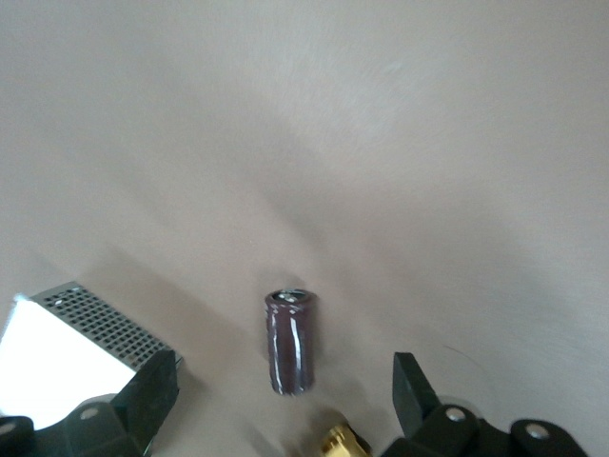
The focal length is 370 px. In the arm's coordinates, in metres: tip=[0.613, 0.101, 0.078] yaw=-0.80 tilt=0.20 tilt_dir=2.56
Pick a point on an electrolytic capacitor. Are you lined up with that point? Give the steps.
Electrolytic capacitor: at (288, 342)
Going straight down, the gripper lands at: (312, 316)
Error right in the picture ≈ -0.014 m
Error up in the picture ≈ -0.014 m
Picture right, in the arm's axes = (cos(yaw), sin(yaw)) = (cos(-0.80), sin(-0.80)) = (0.697, -0.717)
Picture up, in the arm's axes = (-sin(yaw), cos(yaw)) = (0.717, 0.697)
Move = error right × picture right + error up × picture up = -0.014 × (0.697, -0.717) + (-0.014) × (0.717, 0.697) = (-0.020, 0.000) m
Goal = tip + move = (0.613, 0.101) + (-0.020, 0.000) = (0.593, 0.101) m
Distance to move = √((-0.020)² + 0.000²) = 0.02000 m
Lined up (within 0.02 m)? 0.02000 ≥ 0.02, so no
